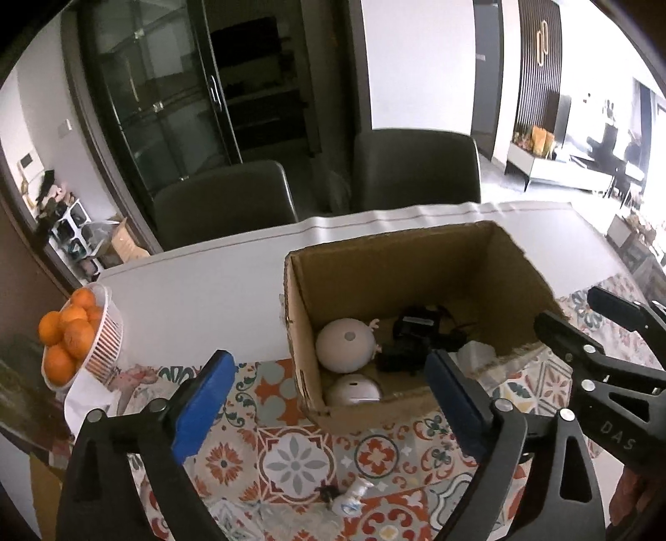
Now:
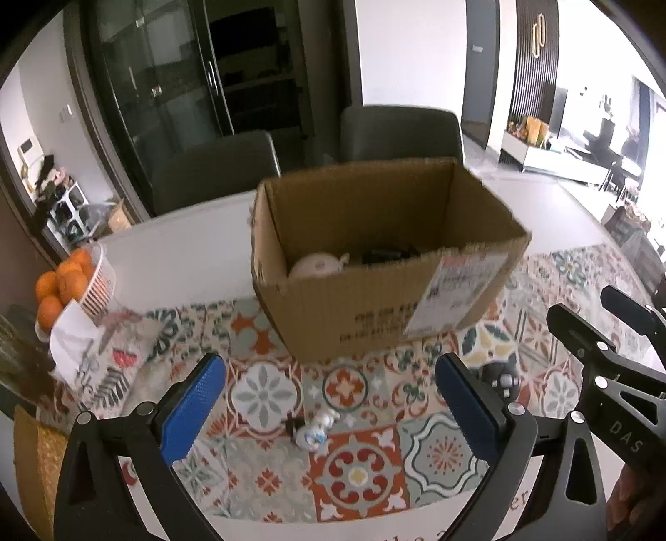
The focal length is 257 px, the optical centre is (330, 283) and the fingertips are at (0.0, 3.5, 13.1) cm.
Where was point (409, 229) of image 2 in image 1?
[440, 289]
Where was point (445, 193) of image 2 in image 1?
[478, 253]
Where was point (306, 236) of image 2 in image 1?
[334, 305]
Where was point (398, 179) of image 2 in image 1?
[434, 245]
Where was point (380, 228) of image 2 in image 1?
[411, 291]
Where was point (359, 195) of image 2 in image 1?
[393, 263]
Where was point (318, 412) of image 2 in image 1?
[353, 484]
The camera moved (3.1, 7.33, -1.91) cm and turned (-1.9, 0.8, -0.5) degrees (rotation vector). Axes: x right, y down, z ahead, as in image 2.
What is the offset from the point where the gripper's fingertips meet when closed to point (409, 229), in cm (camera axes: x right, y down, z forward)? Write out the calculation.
In image 1: (440, 289)
Lens distortion: too large to triangulate
Depth ≈ 33.5 cm
Right of the camera ≈ 10.9 cm
Down from the camera ≈ -7.4 cm
From the fingertips = (right, down, depth) − fingertips = (10.9, -7.4, 33.5) − (0.0, 3.5, 13.1) = (10.9, -10.9, 20.4) cm
Would the fingertips close on that exact spot? no
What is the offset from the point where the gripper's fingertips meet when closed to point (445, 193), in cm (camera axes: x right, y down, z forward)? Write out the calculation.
In image 1: (478, 253)
Lens distortion: too large to triangulate
Depth ≈ 29.1 cm
Right of the camera ≈ 14.8 cm
Down from the camera ≈ -11.5 cm
From the fingertips = (right, down, depth) − fingertips = (14.8, -11.5, 29.1) − (0.0, 3.5, 13.1) = (14.8, -15.0, 16.0) cm
Would the fingertips close on that exact spot? no
